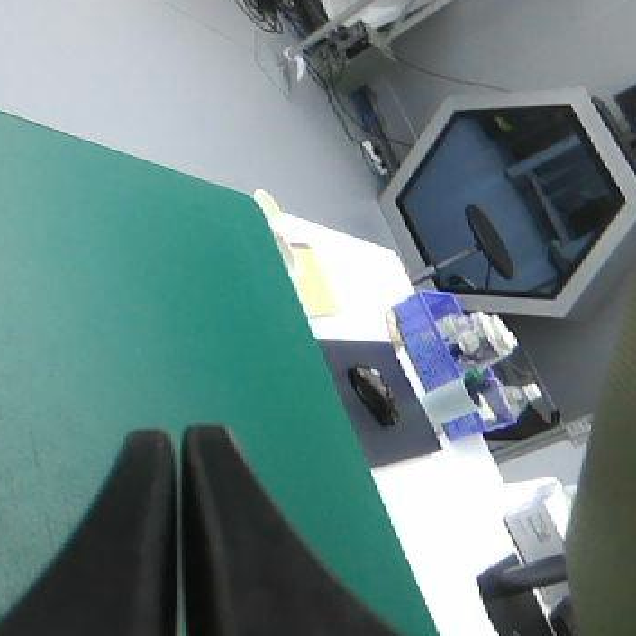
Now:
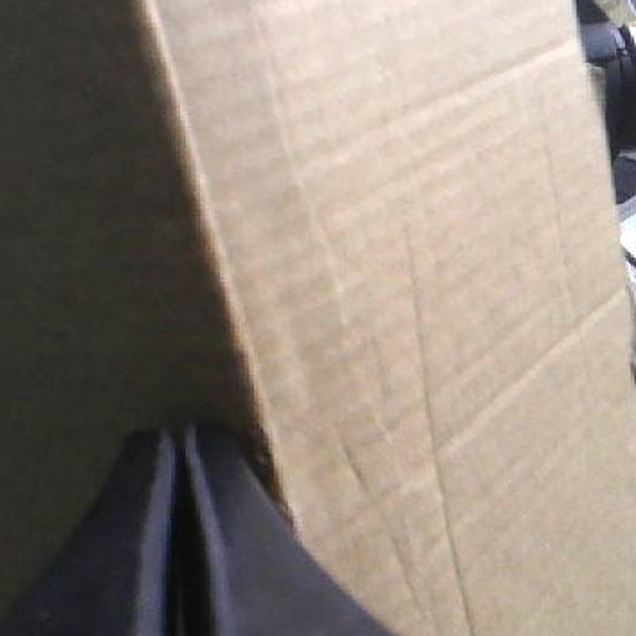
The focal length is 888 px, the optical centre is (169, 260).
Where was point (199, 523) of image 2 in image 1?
on the gripper
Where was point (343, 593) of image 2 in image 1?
on the gripper
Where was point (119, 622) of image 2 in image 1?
on the gripper
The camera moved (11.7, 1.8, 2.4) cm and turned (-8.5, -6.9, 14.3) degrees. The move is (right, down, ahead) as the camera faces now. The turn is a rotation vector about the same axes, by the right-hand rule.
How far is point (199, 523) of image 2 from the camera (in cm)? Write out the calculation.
In image 1: it moves with the camera, so can't triangulate
Depth by eye ≈ 9.2 cm
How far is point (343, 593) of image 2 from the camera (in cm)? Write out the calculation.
In image 1: it moves with the camera, so can't triangulate
Depth by eye ≈ 7.8 cm
